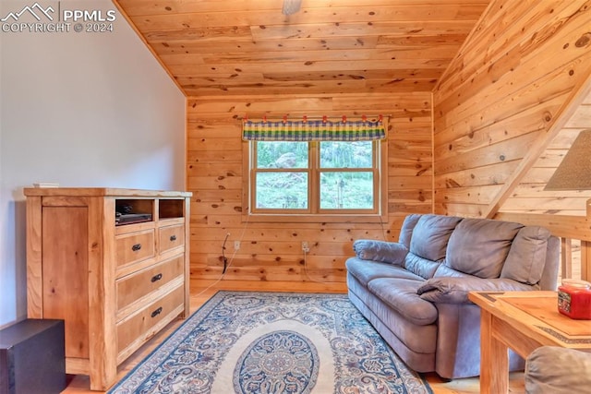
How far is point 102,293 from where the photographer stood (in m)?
1.55

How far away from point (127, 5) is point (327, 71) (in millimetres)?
1976

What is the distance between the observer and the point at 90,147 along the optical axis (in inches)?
86.6

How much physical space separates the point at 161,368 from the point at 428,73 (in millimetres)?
3637

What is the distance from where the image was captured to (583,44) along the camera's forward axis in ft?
5.03

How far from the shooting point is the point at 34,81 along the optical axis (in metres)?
1.78

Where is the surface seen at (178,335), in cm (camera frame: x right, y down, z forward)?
(-90, 107, 221)

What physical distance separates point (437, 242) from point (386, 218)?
1091 mm

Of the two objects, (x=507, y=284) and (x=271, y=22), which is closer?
(x=507, y=284)

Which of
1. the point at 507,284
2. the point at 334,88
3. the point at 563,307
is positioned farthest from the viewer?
the point at 334,88

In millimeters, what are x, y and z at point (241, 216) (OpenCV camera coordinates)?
(-683, 245, 3609)

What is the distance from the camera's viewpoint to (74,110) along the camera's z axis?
205 centimetres

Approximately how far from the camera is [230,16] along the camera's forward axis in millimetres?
2645

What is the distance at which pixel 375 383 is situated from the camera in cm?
164

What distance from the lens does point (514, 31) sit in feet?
6.86

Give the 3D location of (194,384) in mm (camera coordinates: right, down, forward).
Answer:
(-575, 1066, 1624)

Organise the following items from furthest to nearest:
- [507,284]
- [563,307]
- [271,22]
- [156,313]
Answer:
[271,22], [156,313], [507,284], [563,307]

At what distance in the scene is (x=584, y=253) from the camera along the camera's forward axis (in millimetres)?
1557

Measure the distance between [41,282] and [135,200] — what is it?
73 cm

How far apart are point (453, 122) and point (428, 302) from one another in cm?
210

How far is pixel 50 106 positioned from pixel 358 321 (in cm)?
279

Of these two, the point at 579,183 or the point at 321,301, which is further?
the point at 321,301

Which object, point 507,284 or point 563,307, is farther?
point 507,284
